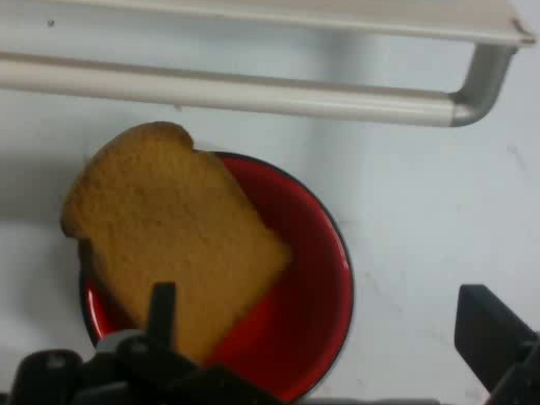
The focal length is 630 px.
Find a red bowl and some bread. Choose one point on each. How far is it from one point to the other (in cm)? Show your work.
Red bowl: pixel (288, 340), depth ≈ 38.9 cm
Bread: pixel (163, 213), depth ≈ 36.2 cm
Offset in the image plane ≈ 10.9 cm
Depth offset = 38.9 − 36.2 = 2.7 cm
Straight-line distance = √(offset in the image plane² + depth offset²) = √(10.9² + 2.7²) = 11.2 cm
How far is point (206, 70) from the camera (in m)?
0.481
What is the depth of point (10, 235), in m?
0.426
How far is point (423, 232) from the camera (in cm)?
44.6
